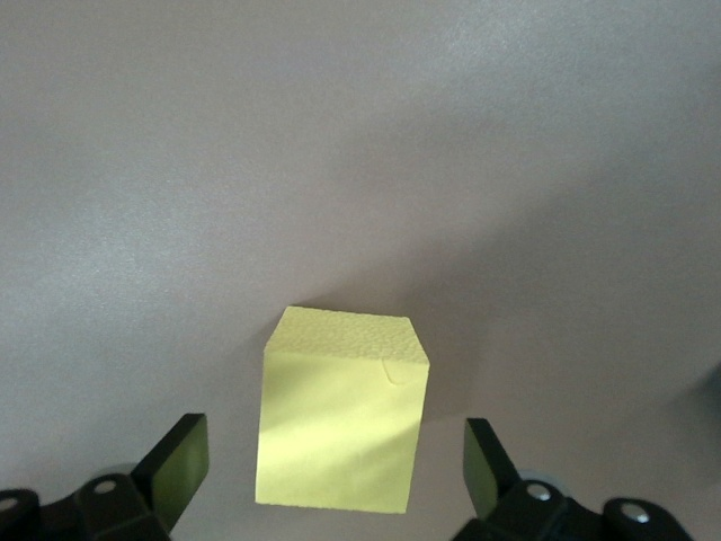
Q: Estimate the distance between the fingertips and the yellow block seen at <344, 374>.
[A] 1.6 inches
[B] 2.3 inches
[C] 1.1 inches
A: C
